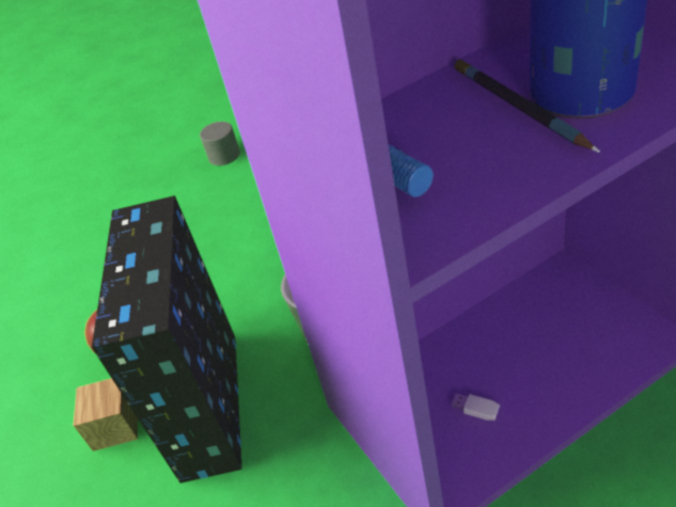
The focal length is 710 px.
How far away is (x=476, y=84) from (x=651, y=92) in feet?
0.37

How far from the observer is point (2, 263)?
3.047 ft

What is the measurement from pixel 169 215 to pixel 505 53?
0.996 feet

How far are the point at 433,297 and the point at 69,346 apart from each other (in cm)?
41.7

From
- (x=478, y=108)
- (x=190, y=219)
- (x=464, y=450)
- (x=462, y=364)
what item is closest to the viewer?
(x=478, y=108)

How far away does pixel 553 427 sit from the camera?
60.5 cm

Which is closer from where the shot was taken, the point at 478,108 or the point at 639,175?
the point at 478,108

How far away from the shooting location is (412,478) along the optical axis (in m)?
0.52

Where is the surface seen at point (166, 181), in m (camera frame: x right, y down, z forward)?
(-0.244, -0.102, 0.999)

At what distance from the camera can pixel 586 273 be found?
2.372 feet

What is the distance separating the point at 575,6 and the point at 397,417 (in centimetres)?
27.6

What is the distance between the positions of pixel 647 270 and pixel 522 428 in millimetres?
191

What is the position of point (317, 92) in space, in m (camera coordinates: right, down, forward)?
(-0.009, -0.072, 0.316)

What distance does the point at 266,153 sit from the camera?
1.422 feet

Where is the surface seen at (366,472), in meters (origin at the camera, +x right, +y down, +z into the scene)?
(0.025, 0.191, 0.618)

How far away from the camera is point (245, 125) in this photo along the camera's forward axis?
1.457 feet

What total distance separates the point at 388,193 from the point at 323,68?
6.4cm

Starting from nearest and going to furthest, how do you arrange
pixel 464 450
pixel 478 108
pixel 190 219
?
pixel 478 108, pixel 464 450, pixel 190 219

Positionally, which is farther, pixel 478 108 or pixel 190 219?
pixel 190 219

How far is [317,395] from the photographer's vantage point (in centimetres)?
68.6

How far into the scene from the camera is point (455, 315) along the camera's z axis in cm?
71.0

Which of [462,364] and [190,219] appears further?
[190,219]

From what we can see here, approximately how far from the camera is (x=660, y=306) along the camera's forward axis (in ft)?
2.19
